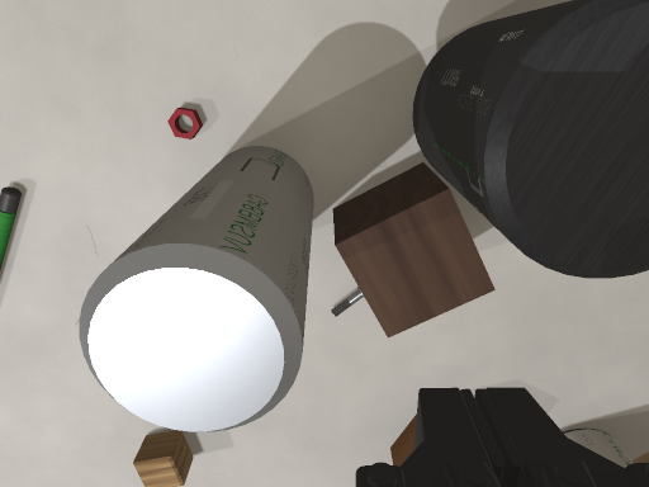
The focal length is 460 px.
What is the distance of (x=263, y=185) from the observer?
0.509 ft

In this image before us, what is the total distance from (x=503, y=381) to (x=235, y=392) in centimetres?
21.2

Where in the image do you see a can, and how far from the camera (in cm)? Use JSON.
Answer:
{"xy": [208, 299], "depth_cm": 10.0}

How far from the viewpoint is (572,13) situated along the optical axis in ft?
0.343

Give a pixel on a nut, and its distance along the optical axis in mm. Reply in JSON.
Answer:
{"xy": [176, 126], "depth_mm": 213}

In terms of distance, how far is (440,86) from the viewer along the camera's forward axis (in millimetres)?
168

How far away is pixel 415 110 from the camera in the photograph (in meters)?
0.205

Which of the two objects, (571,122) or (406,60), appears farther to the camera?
(406,60)

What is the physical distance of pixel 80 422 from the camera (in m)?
0.283

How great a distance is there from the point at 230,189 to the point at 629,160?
109 mm

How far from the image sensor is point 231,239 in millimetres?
107

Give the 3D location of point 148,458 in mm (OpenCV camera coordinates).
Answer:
(-102, 125, 266)

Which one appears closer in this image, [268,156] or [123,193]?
[268,156]

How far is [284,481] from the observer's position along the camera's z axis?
0.989ft

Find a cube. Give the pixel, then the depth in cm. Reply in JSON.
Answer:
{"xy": [410, 250], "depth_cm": 18.7}

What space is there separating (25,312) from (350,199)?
0.626ft

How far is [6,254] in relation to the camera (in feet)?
0.793

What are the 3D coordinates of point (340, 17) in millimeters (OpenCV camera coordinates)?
(7, -99, 200)

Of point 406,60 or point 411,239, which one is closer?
point 411,239

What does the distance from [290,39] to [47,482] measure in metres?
0.315

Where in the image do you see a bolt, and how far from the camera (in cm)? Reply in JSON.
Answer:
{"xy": [347, 302], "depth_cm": 24.6}
